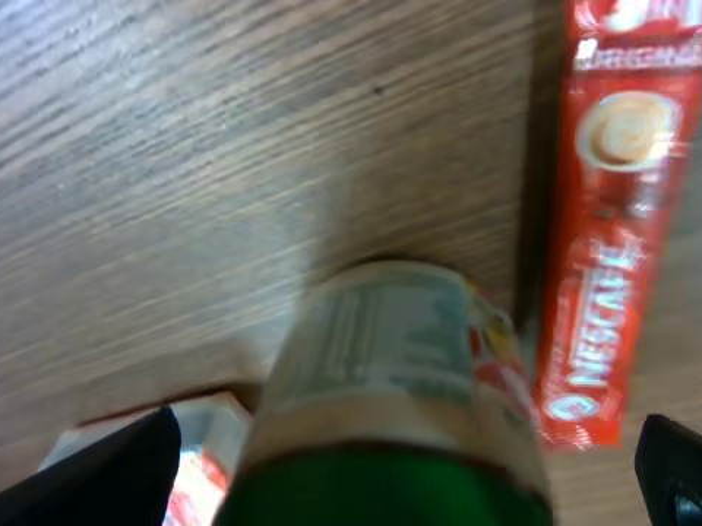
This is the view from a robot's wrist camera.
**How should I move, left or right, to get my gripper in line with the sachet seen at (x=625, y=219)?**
Right for the sachet seen at (x=625, y=219).

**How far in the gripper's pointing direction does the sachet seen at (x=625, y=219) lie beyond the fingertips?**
Approximately 3 cm.

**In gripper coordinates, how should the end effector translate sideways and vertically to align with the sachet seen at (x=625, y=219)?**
You'd move 5 cm to the right and 4 cm up.

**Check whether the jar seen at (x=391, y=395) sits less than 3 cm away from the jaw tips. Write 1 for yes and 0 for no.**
1

